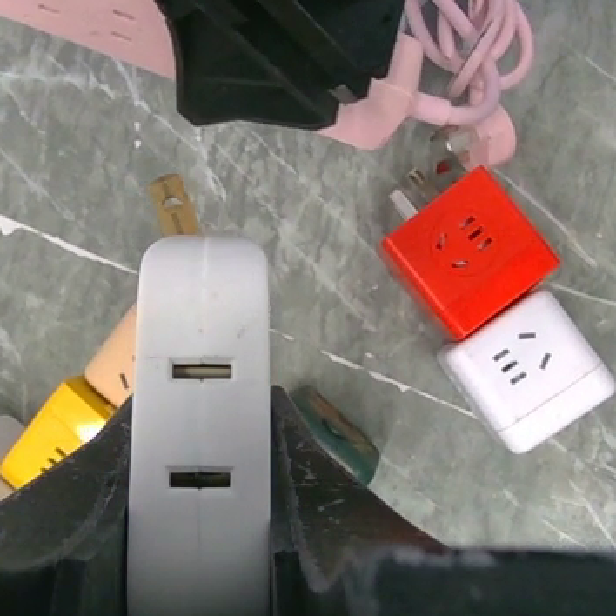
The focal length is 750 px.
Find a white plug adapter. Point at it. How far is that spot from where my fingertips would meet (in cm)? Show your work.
Where the fingertips would meet: at (221, 399), depth ~ 14.9 cm
White plug adapter: at (197, 413), depth ~ 9.1 cm
Ahead = object depth - fingertip depth = 9.1 - 14.9 = -5.8 cm
Right of the fingertips ~ 0.0 cm
Down from the fingertips ~ -0.5 cm
Distance = sqrt(ahead**2 + right**2 + down**2) = sqrt((-5.8)**2 + 0.0**2 + (-0.5)**2) = 5.8 cm
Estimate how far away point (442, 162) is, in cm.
40.3
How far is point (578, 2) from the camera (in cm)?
39.9
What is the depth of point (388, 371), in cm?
40.4
